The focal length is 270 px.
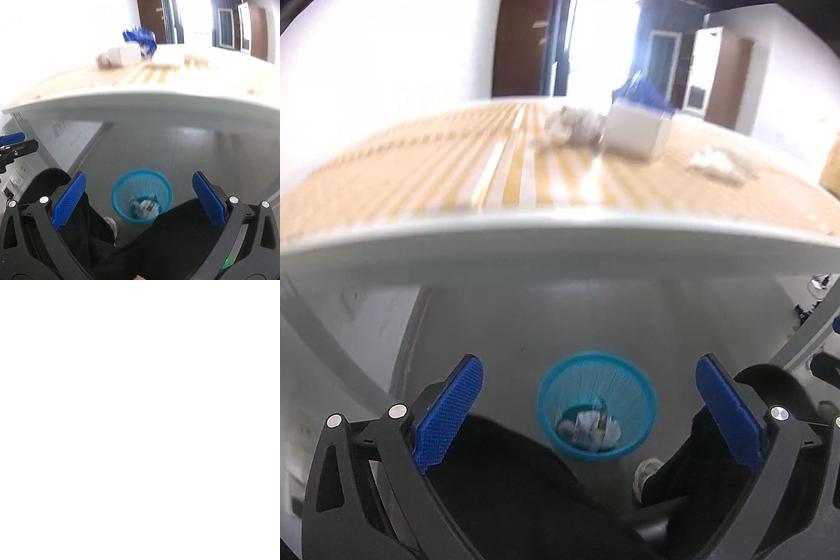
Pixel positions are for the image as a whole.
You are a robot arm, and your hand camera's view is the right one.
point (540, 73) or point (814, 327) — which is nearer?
point (814, 327)

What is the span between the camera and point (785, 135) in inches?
65.32

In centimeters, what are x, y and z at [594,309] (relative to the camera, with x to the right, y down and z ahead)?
(13.5, 11.9, 104.1)

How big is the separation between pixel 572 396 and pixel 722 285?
3.201 feet

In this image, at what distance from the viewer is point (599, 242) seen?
152mm

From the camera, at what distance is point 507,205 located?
15.4 cm

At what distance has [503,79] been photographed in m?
1.835

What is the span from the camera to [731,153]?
11.27 inches

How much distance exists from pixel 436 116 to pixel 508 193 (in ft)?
2.108

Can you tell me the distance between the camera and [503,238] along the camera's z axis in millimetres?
146

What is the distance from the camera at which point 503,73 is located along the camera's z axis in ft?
5.878

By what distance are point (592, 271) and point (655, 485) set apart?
549 mm

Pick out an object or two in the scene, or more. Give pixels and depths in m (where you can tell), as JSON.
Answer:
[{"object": "white box", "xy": [634, 129], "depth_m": 0.240}, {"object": "blue mesh trash basket", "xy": [597, 404]}]

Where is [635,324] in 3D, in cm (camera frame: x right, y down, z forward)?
(29.2, 17.3, 99.0)

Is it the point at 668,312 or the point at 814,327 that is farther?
the point at 668,312

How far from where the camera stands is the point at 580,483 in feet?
1.845

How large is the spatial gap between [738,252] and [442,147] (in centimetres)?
32.9

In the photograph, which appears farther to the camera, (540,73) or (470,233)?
(540,73)
